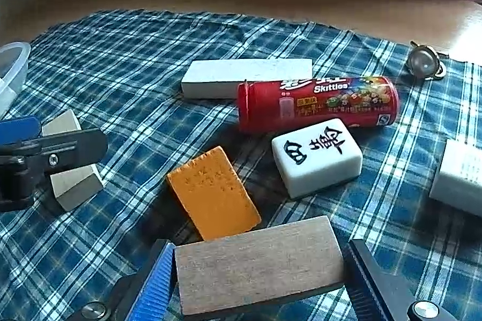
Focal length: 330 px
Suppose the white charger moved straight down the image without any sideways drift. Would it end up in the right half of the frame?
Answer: Yes.
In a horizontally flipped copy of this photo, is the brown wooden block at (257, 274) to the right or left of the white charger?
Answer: Right.
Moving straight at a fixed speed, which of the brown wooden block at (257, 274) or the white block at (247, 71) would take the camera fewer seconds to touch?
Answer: The brown wooden block.
